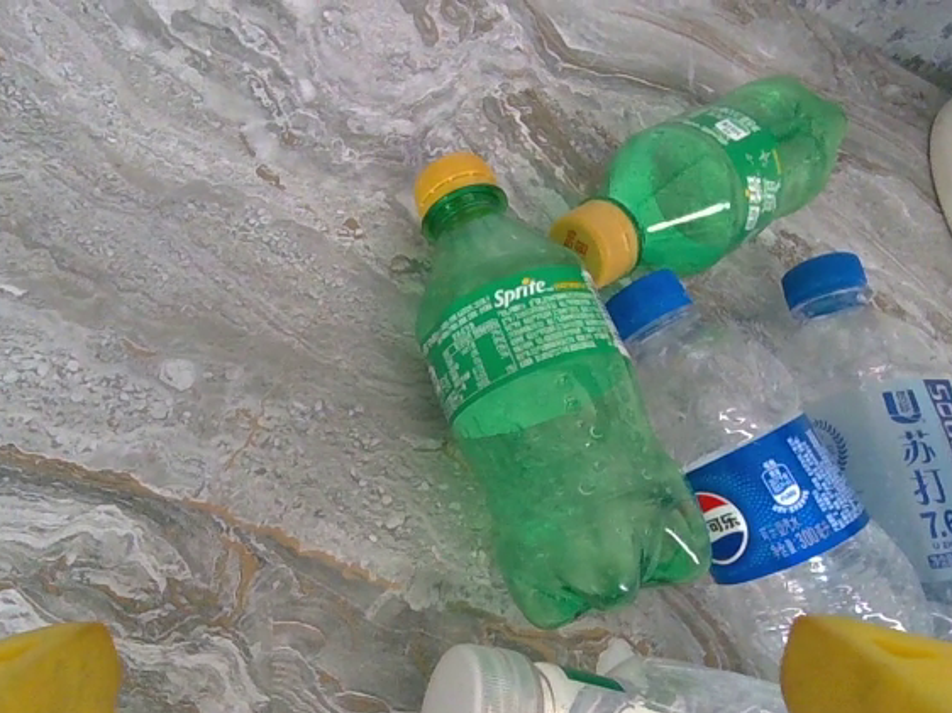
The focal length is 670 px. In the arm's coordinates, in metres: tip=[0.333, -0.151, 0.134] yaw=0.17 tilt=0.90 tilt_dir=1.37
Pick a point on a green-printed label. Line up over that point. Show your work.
Green-printed label: pixel (509, 329)
Going straight down, the gripper lands at: (284, 661)
Offset right in the image ≈ 0.047 m
Offset up in the image ≈ 0.090 m
Image right, in the arm's axes = (cos(yaw), sin(yaw)) = (cos(0.17), sin(0.17)) = (0.986, 0.169)
Image up, in the arm's axes = (-sin(yaw), cos(yaw)) = (-0.169, 0.986)
Move = offset right * image right + offset up * image up = 0.047 * (0.986, 0.169) + 0.090 * (-0.169, 0.986) = (0.031, 0.097) m
Goal = tip + move = (0.333, -0.151) + (0.031, 0.097) = (0.364, -0.054) m
Distance to move = sqrt(0.031^2 + 0.097^2) = 0.102 m
Lined up before the move (within 0.02 m)? 0.102 >= 0.02, so no
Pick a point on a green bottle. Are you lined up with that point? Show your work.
Green bottle: pixel (595, 515)
Going straight down, the gripper lands at: (284, 661)
Offset right in the image ≈ 0.068 m
Offset up in the image ≈ 0.037 m
Image right, in the arm's axes = (cos(yaw), sin(yaw)) = (cos(0.17), sin(0.17)) = (0.986, 0.169)
Image up, in the arm's axes = (-sin(yaw), cos(yaw)) = (-0.169, 0.986)
Move = offset right * image right + offset up * image up = 0.068 * (0.986, 0.169) + 0.037 * (-0.169, 0.986) = (0.061, 0.048) m
Goal = tip + move = (0.333, -0.151) + (0.061, 0.048) = (0.394, -0.103) m
Distance to move = sqrt(0.061^2 + 0.048^2) = 0.078 m
Lined up (within 0.02 m)? 0.078 >= 0.02, so no
